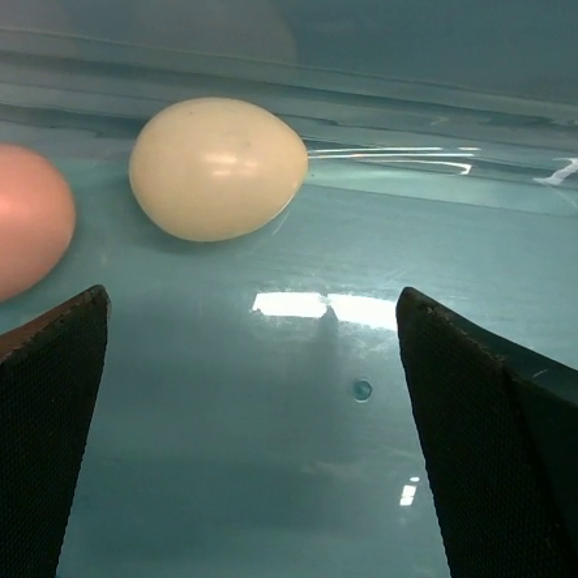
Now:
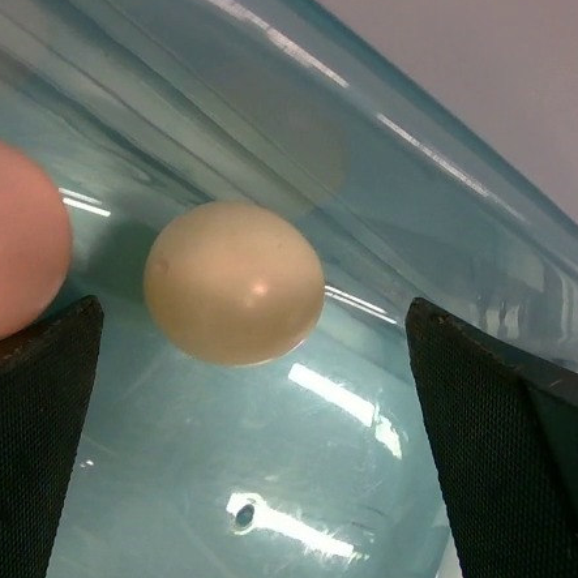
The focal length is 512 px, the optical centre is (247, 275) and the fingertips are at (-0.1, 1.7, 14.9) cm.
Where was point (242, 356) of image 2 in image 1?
[235, 229]
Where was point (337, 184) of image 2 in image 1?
[291, 53]
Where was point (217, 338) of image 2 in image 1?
[203, 220]
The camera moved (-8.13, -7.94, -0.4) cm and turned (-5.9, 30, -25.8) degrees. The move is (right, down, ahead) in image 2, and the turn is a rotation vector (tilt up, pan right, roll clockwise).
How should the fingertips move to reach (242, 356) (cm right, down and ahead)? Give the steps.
Match in image 1: (235, 229)
Lens distortion: small
Without the rotation = (235, 229) rotated by (5.9, -30, 25.8) degrees = (-16, 96)
Disparity in y = 96 - 356 = -260 px
Pixels from centre = 96 - 275 = -179 px
Depth = (focal length * move down - pixels from centre * move ahead) / disparity = (512 * (-7.94) - (-179) * (-0.4)) / (-260) = (-4065.28 - 71.6) / (-260) = -4136.88 / (-260) = 15.9 cm
Right of the camera = (x - centre x) * depth / focal length = (242 - 247) * 15.9 / 512 = -0.2 cm
Down from the camera = (y - centre y) * depth / focal length = (356 - 275) * 15.9 / 512 = 2.5 cm
From the fingertips = (right, down, depth) - fingertips = (-0.2, 2.5, 15.9) - (-0.1, 1.7, 14.9) = (-0.1, 0.8, 1.0) cm
Between the fingers? maybe
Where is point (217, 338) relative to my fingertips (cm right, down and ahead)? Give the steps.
Match in image 1: (203, 220)
Lens distortion: small
Without the rotation = (203, 220) rotated by (5.9, -30, 25.8) degrees = (-51, 65)
Disparity in y = 65 - 338 = -273 px
Pixels from centre = 65 - 275 = -210 px
Depth = (focal length * move down - pixels from centre * move ahead) / disparity = (512 * (-7.94) - (-210) * (-0.4)) / (-273) = (-4065.28 - 84) / (-273) = -4149.28 / (-273) = 15.2 cm
Right of the camera = (x - centre x) * depth / focal length = (217 - 247) * 15.2 / 512 = -0.9 cm
Down from the camera = (y - centre y) * depth / focal length = (338 - 275) * 15.2 / 512 = 1.9 cm
From the fingertips = (right, down, depth) - fingertips = (-0.9, 1.9, 15.2) - (-0.1, 1.7, 14.9) = (-0.8, 0.2, 0.3) cm
Between the fingers? yes
